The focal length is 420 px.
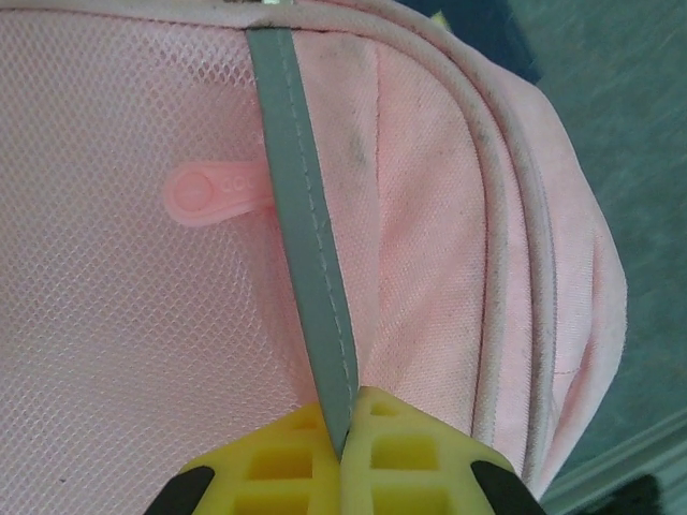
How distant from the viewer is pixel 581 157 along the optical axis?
0.459m

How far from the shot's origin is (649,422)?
51.3 centimetres

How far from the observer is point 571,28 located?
45.1 cm

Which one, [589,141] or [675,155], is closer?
[589,141]

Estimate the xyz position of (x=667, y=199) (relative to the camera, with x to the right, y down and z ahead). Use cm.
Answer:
(41.3, -7.5, 52.5)

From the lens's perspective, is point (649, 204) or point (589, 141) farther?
point (649, 204)

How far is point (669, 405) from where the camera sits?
52.9cm

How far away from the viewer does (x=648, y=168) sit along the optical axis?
509mm

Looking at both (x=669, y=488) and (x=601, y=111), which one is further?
(x=669, y=488)

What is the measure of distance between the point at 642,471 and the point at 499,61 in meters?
0.505

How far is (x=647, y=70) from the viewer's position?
0.507 metres

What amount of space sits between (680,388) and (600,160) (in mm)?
321

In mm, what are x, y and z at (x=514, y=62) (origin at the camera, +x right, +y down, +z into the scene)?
(171, -190, 406)

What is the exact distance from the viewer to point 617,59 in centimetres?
48.4

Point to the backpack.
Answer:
[130,323]

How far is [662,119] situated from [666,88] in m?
0.040

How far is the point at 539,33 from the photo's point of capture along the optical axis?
0.431 metres

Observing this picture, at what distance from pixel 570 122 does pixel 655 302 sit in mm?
253
